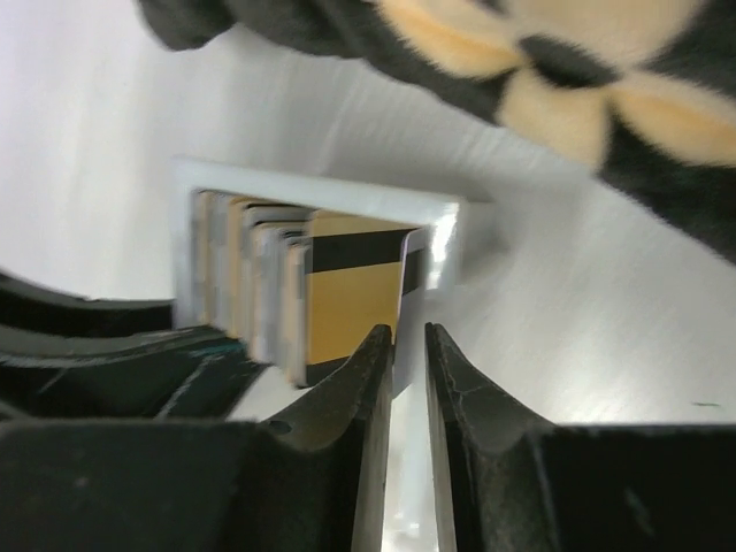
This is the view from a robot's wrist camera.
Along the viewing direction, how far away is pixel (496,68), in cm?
Approximately 13.3 centimetres
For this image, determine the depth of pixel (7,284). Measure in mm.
Approximately 216 millimetres
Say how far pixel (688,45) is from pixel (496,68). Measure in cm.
Approximately 6.2 centimetres
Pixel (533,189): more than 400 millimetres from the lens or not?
No
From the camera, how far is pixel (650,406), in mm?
Approximately 196 millimetres
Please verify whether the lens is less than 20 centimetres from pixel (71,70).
No
